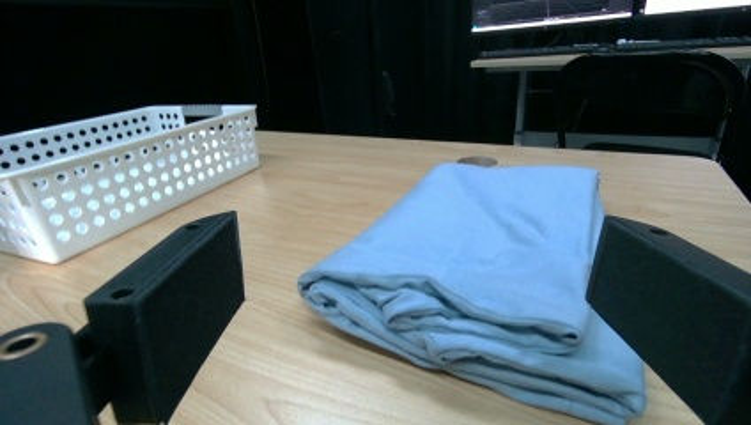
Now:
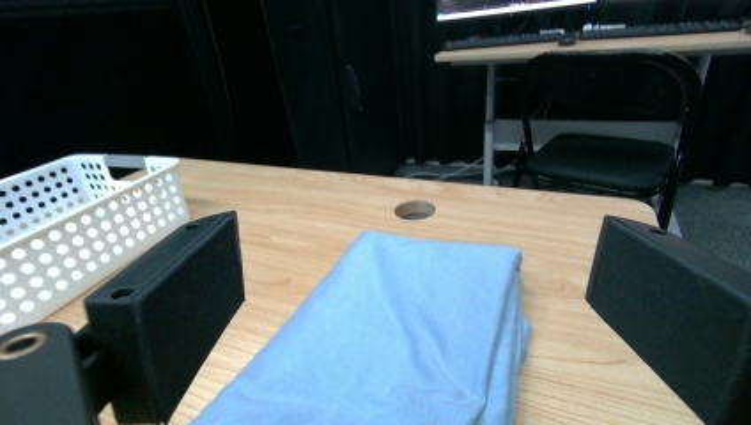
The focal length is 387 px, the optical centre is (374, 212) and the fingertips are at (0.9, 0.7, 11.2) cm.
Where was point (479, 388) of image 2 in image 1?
[583, 253]
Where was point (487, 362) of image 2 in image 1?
[587, 236]
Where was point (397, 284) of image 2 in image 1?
[483, 192]
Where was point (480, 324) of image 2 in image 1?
[574, 214]
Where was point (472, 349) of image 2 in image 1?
[570, 228]
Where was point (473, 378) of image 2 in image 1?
[576, 246]
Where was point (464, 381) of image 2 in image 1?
[569, 248]
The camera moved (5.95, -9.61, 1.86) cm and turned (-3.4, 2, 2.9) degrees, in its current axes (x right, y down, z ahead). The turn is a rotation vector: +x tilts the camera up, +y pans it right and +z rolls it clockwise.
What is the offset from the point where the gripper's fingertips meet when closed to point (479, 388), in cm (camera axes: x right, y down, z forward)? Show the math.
Same point in image 1: (583, 253)
Lens distortion: small
Without the rotation = (583, 253) rotated by (3.4, -2, -2.9) degrees = (566, 219)
Shift in y = 219 − 388 = -169 px
Pixels from centre = 219 − 212 = 7 px
Depth = (focal length × move down − pixels from centre × move ahead) ÷ shift = (387 × (-9.61) − 7 × 1.86) ÷ (-169) = (-3719.07 − 13.02) ÷ (-169) = -3732.09 ÷ (-169) = 22.1 cm
Right of the camera = (x − centre x) × depth ÷ focal length = (479 − 374) × 22.1 ÷ 387 = 6.0 cm
Down from the camera = (y − centre y) × depth ÷ focal length = (388 − 212) × 22.1 ÷ 387 = 10.1 cm
From the fingertips = (right, down, depth) − fingertips = (6.0, 10.1, 22.1) − (0.9, 0.7, 11.2) = (5.1, 9.4, 10.9) cm
Between the fingers? no
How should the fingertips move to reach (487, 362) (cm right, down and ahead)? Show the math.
Same point in image 1: (587, 236)
Lens distortion: small
Without the rotation = (587, 236) rotated by (3.4, -2, -2.9) degrees = (570, 203)
Shift in y = 203 − 362 = -159 px
Pixels from centre = 203 − 212 = -9 px
Depth = (focal length × move down − pixels from centre × move ahead) ÷ shift = (387 × (-9.61) − (-9) × 1.86) ÷ (-159) = (-3719.07 − (-16.74)) ÷ (-159) = -3702.33 ÷ (-159) = 23.3 cm
Right of the camera = (x − centre x) × depth ÷ focal length = (487 − 374) × 23.3 ÷ 387 = 6.8 cm
Down from the camera = (y − centre y) × depth ÷ focal length = (362 − 212) × 23.3 ÷ 387 = 9.0 cm
From the fingertips = (right, down, depth) − fingertips = (6.8, 9.0, 23.3) − (0.9, 0.7, 11.2) = (5.9, 8.3, 12.1) cm
Between the fingers? no
